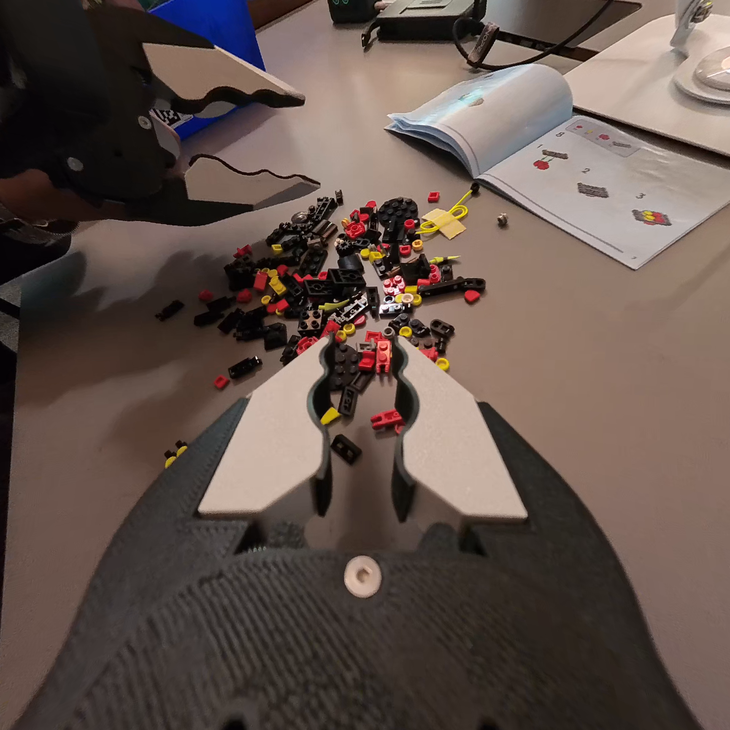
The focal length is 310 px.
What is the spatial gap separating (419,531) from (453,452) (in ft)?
0.29

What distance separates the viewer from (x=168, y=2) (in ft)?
1.01

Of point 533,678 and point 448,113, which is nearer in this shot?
point 533,678

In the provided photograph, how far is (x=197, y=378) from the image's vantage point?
213mm

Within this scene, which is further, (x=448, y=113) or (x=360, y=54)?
(x=360, y=54)

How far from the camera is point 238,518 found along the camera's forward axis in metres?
0.06

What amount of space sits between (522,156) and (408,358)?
235mm

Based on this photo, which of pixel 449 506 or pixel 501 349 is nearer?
pixel 449 506

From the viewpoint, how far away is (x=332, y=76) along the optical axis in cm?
39.6

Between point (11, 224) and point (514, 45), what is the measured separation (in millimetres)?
493

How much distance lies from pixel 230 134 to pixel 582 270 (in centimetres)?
42.1

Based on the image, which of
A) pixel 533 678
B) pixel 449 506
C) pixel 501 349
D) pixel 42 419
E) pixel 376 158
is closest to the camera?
pixel 533 678

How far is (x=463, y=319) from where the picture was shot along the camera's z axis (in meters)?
0.19

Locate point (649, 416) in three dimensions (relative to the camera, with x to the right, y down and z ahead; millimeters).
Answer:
(135, 24, 145)

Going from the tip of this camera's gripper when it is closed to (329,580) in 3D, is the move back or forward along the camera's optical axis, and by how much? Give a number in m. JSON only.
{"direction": "back", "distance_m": 0.103}

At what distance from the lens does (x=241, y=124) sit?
0.39 meters

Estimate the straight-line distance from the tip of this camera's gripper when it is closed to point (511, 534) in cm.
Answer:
10.8

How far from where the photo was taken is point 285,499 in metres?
0.07

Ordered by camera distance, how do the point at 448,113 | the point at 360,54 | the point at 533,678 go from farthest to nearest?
the point at 360,54
the point at 448,113
the point at 533,678

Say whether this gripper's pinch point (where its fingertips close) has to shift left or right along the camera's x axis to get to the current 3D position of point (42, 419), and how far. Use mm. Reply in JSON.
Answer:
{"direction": "left", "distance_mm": 237}

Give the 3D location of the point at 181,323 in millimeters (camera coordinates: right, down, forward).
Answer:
(-144, -32, 241)

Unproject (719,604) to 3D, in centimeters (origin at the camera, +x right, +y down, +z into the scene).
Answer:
(13.0, 8.8, 11.2)

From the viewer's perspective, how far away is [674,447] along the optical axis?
137 millimetres

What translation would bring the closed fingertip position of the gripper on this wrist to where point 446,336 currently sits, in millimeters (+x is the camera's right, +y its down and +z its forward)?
(49, -3, 31)

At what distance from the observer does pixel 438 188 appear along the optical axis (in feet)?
0.83

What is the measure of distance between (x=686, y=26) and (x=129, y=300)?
1.716 feet

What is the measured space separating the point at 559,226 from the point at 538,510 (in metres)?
0.21
